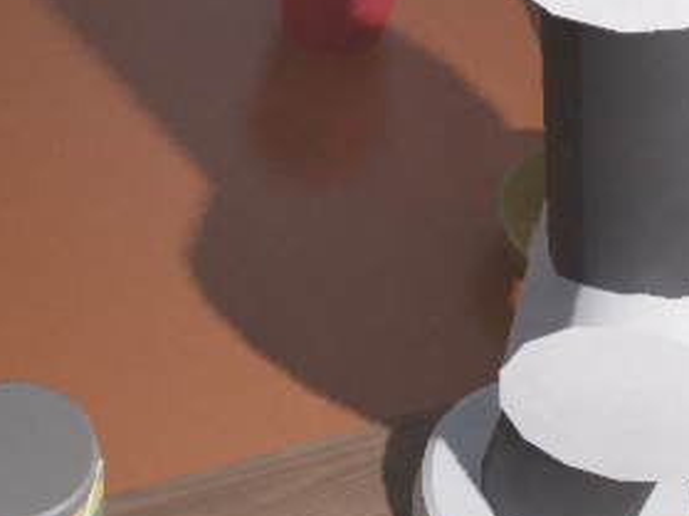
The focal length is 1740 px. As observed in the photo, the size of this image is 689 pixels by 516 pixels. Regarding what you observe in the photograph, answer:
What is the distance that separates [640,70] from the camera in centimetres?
59.1

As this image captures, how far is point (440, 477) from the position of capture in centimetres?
84.1

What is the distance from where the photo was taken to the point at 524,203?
0.983m

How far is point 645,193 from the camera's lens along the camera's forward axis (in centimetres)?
63.3

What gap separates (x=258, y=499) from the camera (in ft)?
2.818

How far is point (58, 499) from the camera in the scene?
678mm
